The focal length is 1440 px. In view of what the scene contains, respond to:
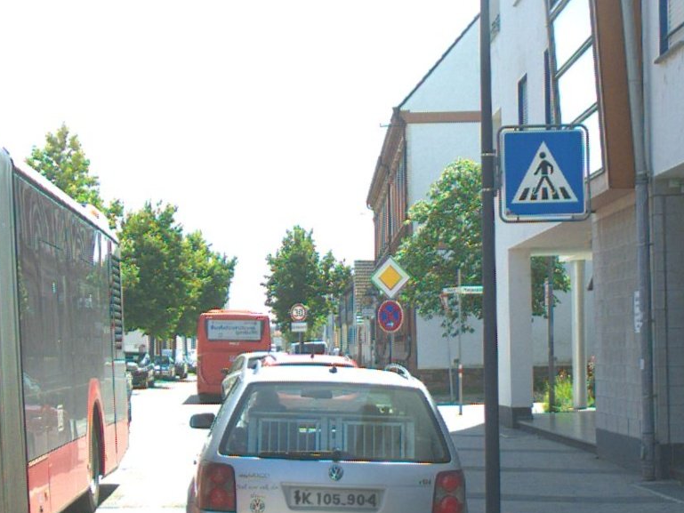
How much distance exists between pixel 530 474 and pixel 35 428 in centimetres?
824

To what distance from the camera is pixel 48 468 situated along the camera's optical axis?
1067 centimetres

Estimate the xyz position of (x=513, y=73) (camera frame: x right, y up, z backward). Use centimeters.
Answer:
(301, 306, -2552)

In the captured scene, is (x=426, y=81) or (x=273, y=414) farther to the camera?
(x=426, y=81)

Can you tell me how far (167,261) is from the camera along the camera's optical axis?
73.6 metres

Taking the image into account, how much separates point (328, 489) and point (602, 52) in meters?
9.38

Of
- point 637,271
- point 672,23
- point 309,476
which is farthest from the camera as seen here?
point 637,271

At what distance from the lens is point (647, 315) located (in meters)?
15.9

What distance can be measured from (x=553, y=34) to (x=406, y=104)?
31.7 meters

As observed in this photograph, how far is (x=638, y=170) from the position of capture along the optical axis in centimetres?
1608

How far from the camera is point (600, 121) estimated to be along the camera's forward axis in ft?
53.3

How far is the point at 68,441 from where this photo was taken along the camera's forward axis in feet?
38.9

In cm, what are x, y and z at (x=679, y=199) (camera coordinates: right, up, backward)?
(372, 59, -1592)

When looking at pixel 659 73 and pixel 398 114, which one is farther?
pixel 398 114

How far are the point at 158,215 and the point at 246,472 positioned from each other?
220 feet

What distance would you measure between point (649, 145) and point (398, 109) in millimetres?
34659

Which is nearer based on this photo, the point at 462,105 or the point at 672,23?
the point at 672,23

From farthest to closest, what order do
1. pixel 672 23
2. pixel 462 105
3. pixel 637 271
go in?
pixel 462 105 → pixel 637 271 → pixel 672 23

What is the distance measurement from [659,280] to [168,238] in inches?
2332

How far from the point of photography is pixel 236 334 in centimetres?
4805

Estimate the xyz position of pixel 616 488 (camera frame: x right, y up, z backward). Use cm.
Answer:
(285, -229, -1478)

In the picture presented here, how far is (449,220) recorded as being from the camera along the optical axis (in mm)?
43304

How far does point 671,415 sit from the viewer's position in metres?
15.8
